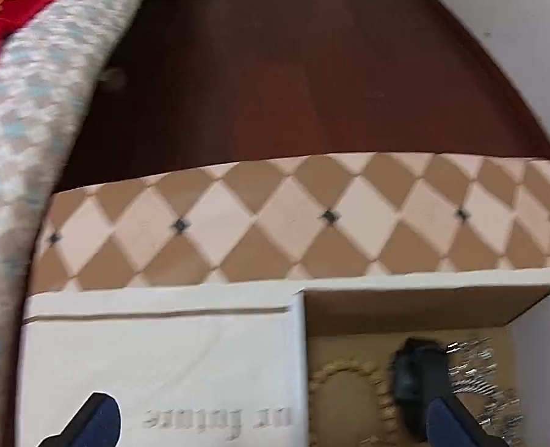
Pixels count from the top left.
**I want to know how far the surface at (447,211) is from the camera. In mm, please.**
roughly 306 mm

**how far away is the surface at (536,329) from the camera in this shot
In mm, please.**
roughly 208 mm

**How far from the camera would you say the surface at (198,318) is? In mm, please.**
roughly 255 mm

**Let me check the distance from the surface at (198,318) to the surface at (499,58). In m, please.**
roughly 1.462 m

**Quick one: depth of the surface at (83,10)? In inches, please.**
roughly 22.5 in

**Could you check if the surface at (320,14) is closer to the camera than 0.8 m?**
no

